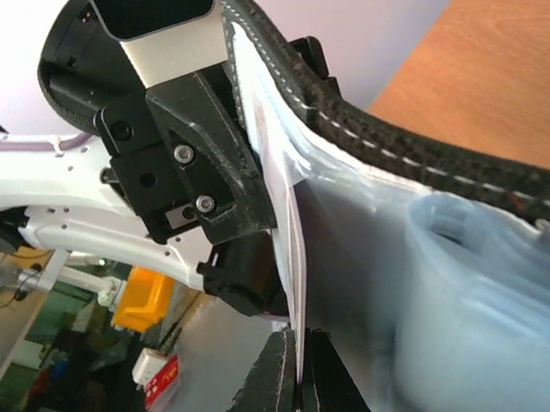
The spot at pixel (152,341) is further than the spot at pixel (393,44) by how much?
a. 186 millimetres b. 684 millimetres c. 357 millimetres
c.
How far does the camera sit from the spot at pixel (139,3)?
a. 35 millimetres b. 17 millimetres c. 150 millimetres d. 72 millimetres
c.
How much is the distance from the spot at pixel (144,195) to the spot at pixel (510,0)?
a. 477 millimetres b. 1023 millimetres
a.
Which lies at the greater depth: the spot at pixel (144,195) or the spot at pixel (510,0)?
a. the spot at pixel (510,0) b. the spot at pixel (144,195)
a.
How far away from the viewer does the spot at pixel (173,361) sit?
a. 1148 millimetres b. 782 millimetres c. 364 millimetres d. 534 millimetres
b.
